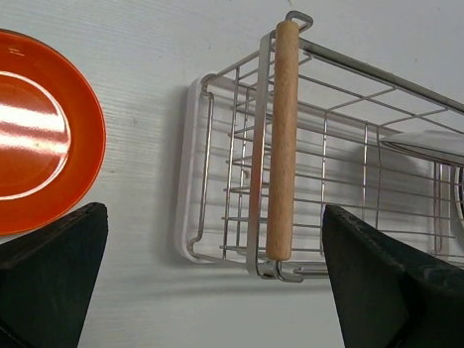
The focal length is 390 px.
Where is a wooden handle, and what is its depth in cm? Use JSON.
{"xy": [288, 36], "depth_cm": 23.7}
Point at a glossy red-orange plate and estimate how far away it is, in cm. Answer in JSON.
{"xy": [12, 133], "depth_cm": 30.6}
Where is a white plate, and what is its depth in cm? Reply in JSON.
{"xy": [442, 146], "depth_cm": 38.2}
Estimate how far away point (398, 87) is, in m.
0.351
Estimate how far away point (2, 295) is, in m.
0.082
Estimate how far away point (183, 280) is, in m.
0.379
